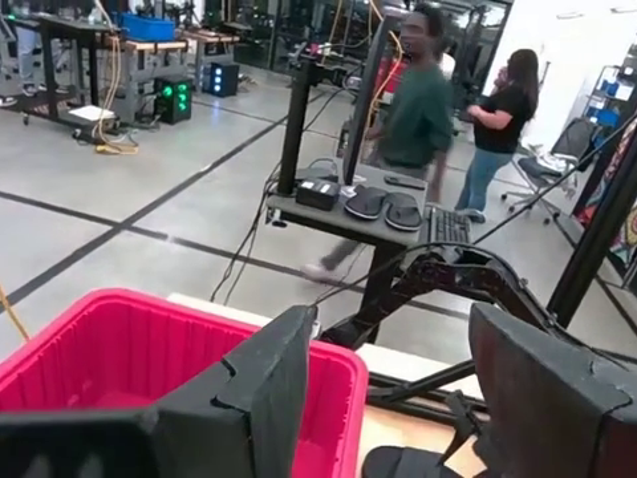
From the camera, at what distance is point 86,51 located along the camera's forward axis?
4255 mm

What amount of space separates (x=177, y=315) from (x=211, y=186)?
10.074ft

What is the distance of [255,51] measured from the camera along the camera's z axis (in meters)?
5.754

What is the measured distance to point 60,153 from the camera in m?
3.639

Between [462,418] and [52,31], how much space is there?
470.1cm

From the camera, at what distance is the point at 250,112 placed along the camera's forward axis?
5922mm

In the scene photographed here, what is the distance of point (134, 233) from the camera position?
2.826m

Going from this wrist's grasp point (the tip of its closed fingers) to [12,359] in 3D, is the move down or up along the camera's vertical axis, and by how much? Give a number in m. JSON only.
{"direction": "down", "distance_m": 0.130}

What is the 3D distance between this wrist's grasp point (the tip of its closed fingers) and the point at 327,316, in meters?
2.329

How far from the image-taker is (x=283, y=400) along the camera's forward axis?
7.5cm

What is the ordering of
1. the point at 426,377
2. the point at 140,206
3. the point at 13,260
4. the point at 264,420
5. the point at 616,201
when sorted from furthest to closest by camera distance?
the point at 140,206, the point at 13,260, the point at 426,377, the point at 616,201, the point at 264,420

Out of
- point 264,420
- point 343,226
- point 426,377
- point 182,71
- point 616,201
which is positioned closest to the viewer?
point 264,420

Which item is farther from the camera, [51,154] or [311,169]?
[51,154]

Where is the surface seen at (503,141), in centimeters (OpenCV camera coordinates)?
(144.1, -76.0, 324.1)

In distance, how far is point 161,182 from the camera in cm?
353.9

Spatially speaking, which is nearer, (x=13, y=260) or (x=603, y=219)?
(x=603, y=219)

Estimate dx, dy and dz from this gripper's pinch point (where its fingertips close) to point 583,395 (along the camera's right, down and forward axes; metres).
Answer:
(0.021, 0.003, -0.048)

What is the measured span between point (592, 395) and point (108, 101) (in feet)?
16.031

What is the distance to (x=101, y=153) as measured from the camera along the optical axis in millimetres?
3802

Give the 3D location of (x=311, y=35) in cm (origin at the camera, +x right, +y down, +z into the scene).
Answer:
(-8.5, -258.1, 547.1)

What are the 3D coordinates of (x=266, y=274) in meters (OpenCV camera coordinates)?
(-0.320, 0.218, 2.703)

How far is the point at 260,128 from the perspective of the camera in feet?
17.656

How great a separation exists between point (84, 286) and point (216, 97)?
4.447m

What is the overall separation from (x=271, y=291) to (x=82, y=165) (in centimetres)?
206.0

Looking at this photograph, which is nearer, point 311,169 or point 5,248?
point 311,169

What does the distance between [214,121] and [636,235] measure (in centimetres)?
452.5

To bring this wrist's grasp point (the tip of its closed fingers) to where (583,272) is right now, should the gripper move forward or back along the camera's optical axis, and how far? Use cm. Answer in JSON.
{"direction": "forward", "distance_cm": 53.5}
